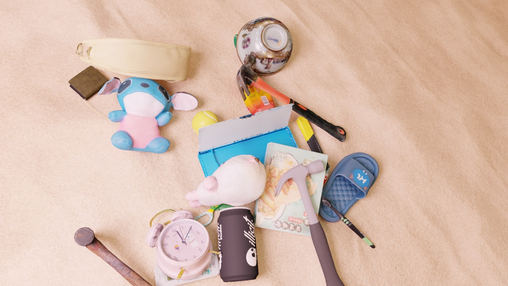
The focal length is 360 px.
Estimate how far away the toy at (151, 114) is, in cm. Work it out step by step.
Edges: (100, 95), (193, 95)
True size across the view ≈ 21.8 cm
Apparent size = 193 - 100 = 93 px
Distance from the camera = focal length × true size / apparent size = 360 × 21.8 / 93 = 84.4 cm
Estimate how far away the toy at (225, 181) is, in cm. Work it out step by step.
Edges: (191, 206), (260, 161)
True size across the view ≈ 17.8 cm
Apparent size = √((260 - 191)² + (206 - 161)²) = 82 px
Distance from the camera = focal length × true size / apparent size = 360 × 17.8 / 82 = 78.1 cm
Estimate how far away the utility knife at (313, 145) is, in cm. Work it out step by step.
Edges: (299, 116), (328, 173)
True size across the view ≈ 16.8 cm
Apparent size = √((328 - 299)² + (173 - 116)²) = 64 px
Distance from the camera = focal length × true size / apparent size = 360 × 16.8 / 64 = 94.5 cm
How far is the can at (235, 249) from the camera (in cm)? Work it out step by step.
Edges: (234, 206), (240, 280)
True size across the view ≈ 15.8 cm
Apparent size = √((240 - 234)² + (280 - 206)²) = 74 px
Distance from the camera = focal length × true size / apparent size = 360 × 15.8 / 74 = 76.9 cm
